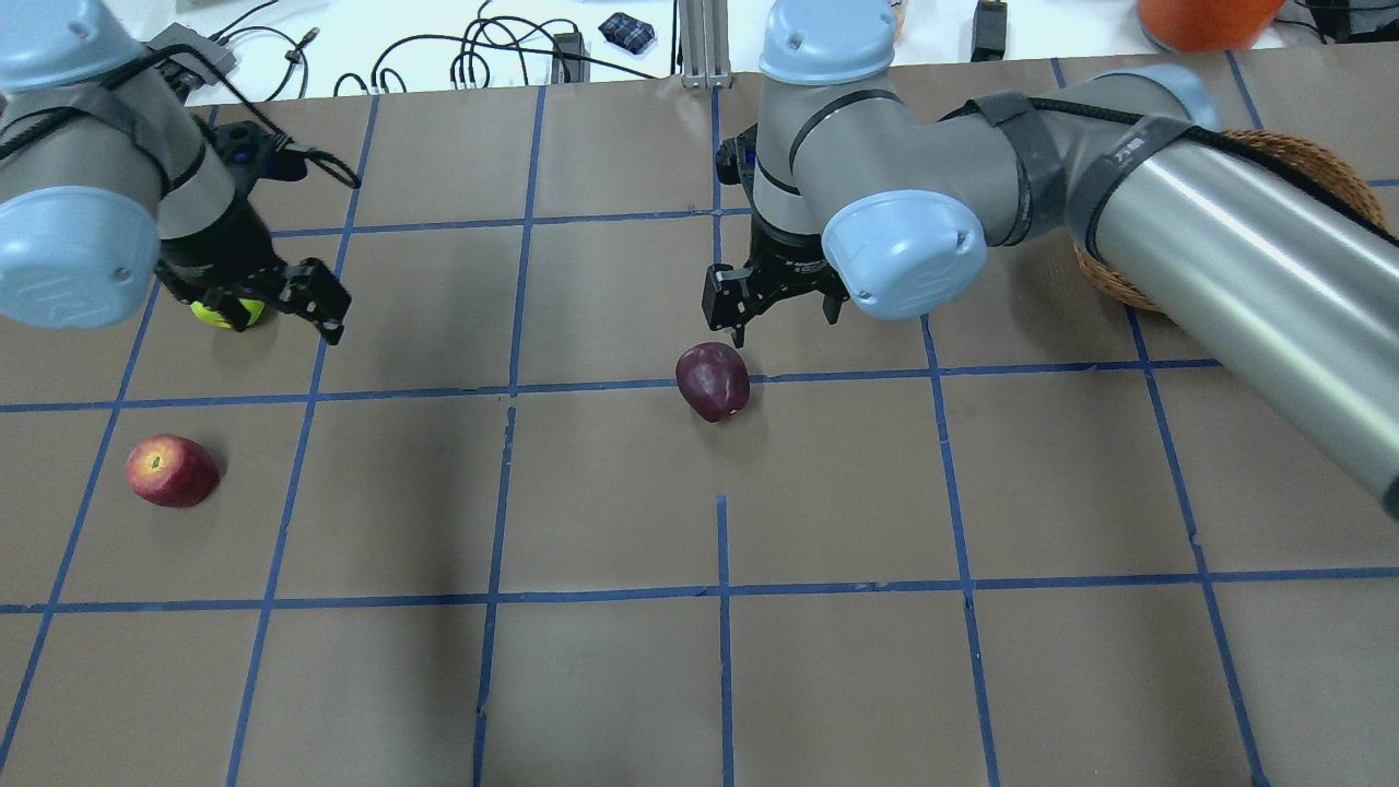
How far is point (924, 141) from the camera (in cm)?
40.8
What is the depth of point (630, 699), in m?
0.75
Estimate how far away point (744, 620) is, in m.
0.77
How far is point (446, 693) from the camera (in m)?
0.76
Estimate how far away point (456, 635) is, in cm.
78.0
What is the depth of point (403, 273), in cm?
97.4
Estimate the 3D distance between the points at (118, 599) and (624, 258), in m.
0.67
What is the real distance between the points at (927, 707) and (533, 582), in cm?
41.1
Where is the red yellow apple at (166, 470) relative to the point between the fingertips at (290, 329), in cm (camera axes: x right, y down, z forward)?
-18.2, 14.1, 9.6
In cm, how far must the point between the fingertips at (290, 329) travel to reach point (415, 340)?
22.9
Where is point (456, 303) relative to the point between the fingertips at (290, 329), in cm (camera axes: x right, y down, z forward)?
7.8, -5.2, 23.8
